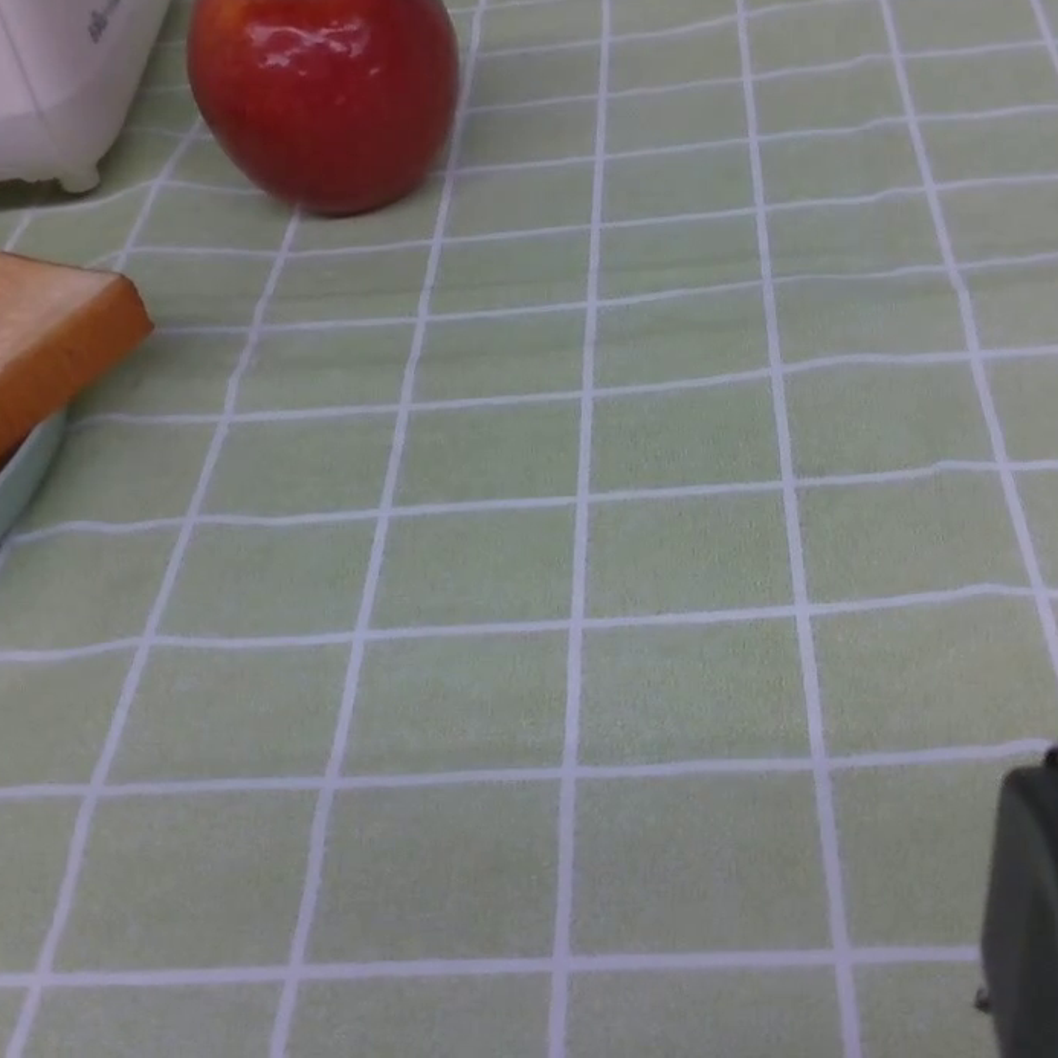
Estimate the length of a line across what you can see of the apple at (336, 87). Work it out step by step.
True size ≈ 7.8 cm
Endpoints: (191, 87), (460, 87)
Size in pixels = 460 - 191 = 269 px
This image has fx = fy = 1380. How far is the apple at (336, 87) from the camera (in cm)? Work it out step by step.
Distance from the camera = focal length × true size / size in pixels = 1380 × 7.8 / 269 = 40.0 cm
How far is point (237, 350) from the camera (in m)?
0.386
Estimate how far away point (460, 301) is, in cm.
38.8
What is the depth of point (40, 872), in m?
0.273
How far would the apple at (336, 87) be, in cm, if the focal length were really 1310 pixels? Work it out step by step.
Distance from the camera = focal length × true size / size in pixels = 1310 × 7.8 / 269 = 38.0 cm
